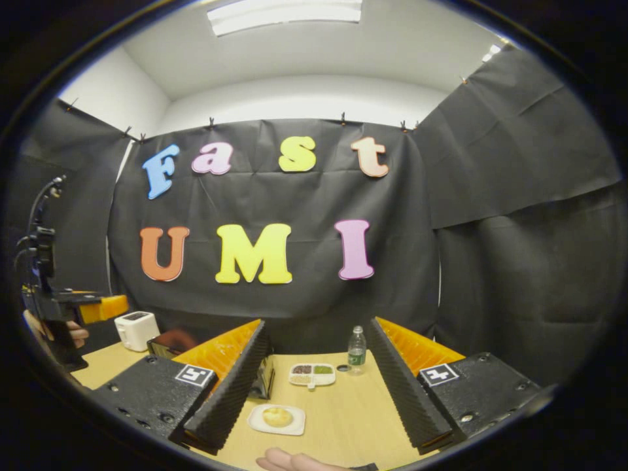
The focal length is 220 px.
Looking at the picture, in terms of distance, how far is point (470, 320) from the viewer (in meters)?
0.621

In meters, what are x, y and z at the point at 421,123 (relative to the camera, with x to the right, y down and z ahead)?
(0.669, -0.800, 1.004)

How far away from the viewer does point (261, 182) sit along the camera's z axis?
1.027 metres

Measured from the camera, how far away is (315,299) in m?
0.890

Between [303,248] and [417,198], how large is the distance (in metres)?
0.676

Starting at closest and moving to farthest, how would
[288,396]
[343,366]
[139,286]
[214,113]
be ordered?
[288,396], [343,366], [139,286], [214,113]

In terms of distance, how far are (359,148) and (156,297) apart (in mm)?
1453

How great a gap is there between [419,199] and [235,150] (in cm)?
106.0

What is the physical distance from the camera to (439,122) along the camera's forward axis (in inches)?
32.49

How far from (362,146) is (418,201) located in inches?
19.03

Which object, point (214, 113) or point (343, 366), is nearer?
point (343, 366)

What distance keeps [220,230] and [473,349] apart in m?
1.301

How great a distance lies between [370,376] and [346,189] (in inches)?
37.35

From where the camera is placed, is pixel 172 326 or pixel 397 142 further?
pixel 397 142

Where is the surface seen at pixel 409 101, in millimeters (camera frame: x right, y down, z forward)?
(792, -1267, 1260)

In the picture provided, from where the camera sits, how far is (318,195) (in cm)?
103.3

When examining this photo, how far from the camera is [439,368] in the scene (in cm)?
6.3

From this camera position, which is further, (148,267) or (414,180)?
(414,180)

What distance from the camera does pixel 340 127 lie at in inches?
45.17

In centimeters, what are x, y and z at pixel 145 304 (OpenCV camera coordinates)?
(-90.0, 41.0, 78.5)

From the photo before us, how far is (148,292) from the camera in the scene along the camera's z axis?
80.6cm

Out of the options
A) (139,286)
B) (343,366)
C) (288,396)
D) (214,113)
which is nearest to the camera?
(288,396)

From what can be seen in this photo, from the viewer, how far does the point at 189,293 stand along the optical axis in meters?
0.843
